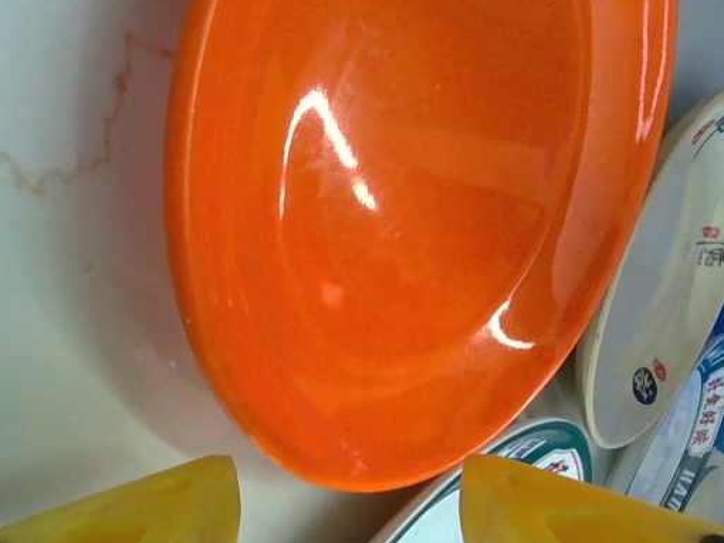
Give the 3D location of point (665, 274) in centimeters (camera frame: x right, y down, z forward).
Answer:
(13.8, 0.1, 25.9)

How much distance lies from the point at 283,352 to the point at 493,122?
0.073 m

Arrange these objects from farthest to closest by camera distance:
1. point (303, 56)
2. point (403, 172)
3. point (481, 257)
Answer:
point (481, 257) > point (403, 172) > point (303, 56)

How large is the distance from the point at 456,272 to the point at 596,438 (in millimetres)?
122

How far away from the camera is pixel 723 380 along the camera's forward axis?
37.0cm

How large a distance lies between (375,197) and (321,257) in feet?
0.056

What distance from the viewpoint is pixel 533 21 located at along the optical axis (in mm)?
130

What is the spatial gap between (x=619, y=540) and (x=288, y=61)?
84 mm

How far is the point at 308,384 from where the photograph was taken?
113 mm

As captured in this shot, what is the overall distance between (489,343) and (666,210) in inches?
5.01

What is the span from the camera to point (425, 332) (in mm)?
139

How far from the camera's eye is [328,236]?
109 millimetres

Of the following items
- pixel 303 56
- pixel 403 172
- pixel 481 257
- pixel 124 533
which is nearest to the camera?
pixel 124 533

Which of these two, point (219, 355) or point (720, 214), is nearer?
point (219, 355)

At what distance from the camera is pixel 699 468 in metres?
0.398

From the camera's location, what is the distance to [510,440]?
0.173 m

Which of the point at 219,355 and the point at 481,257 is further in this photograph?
the point at 481,257

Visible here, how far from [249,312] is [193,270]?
2.4 centimetres

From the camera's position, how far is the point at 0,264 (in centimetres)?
7.4

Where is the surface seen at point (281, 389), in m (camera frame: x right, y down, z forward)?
(-0.015, 0.022, 0.103)

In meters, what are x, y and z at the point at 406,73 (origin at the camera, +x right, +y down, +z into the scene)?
(0.009, -0.039, 0.110)

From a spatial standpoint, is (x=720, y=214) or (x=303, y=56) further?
(x=720, y=214)

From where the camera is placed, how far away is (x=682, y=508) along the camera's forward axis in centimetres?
39.9
